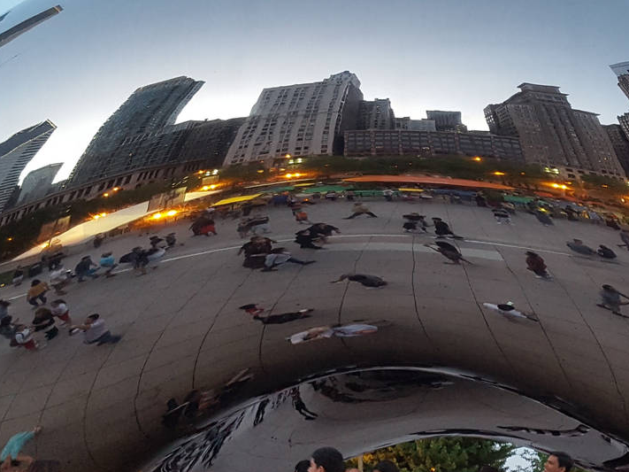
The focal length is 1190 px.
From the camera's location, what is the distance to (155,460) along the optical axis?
27.4ft

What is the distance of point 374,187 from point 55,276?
1.87m

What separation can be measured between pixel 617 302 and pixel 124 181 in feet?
9.11

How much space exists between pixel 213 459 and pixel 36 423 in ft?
7.85

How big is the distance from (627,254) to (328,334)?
1.83m

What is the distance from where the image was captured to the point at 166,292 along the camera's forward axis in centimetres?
673

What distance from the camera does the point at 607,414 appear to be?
23.7ft

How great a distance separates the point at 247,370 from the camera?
7295mm

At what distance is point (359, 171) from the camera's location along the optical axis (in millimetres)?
6354

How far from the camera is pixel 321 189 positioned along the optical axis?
252 inches

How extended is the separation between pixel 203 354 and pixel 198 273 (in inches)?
25.2

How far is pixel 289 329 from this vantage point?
6.97 meters

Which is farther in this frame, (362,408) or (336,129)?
(362,408)

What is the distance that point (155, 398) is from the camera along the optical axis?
291 inches

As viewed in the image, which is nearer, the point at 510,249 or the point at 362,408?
the point at 510,249

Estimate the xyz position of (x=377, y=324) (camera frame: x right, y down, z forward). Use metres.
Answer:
(0.37, 0.51, 6.89)

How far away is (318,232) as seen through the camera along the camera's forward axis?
255 inches

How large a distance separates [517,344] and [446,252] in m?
0.80

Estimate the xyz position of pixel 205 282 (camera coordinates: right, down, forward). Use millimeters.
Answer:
(-596, 262, 6722)

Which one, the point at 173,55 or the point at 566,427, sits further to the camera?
the point at 566,427

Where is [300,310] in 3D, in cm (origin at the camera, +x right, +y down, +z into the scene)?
(-8, 43, 686)
